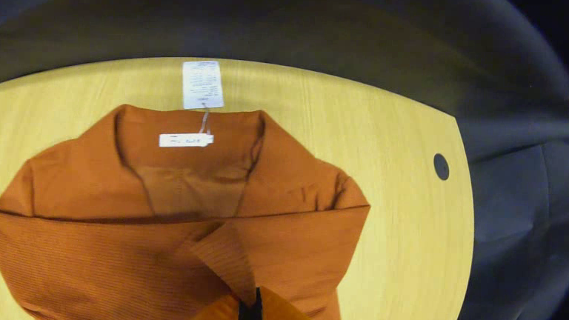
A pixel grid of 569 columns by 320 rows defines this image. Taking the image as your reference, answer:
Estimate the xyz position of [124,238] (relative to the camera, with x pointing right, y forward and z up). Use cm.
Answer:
(-14.0, 16.3, -7.5)

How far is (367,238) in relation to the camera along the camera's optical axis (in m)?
0.270

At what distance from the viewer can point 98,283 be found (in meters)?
0.135

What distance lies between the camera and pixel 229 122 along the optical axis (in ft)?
0.808

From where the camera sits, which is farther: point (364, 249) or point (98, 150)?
point (364, 249)

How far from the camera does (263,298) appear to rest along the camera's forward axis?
11.0 centimetres

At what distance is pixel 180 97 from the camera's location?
0.252 m

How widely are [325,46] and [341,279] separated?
30.4 cm

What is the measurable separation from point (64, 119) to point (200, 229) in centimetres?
24.3

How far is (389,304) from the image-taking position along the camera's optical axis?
252mm

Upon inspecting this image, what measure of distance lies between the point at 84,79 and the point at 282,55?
0.271m

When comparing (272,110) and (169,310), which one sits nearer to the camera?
(169,310)

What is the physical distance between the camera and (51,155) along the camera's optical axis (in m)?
0.169

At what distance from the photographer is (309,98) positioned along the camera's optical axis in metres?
0.291

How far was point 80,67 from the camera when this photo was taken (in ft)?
0.723

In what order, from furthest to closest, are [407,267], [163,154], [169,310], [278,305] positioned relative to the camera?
[407,267] → [163,154] → [169,310] → [278,305]

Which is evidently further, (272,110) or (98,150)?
(272,110)

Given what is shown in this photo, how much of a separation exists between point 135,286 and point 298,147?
0.748ft

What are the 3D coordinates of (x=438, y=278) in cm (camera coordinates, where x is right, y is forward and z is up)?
(28.3, 30.0, -21.5)

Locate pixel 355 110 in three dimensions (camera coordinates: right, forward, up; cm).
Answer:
(9.8, 31.3, 8.0)

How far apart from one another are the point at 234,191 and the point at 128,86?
20.6 centimetres

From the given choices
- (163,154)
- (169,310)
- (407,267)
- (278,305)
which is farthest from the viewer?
(407,267)

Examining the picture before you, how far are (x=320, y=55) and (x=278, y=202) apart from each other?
8.45 inches
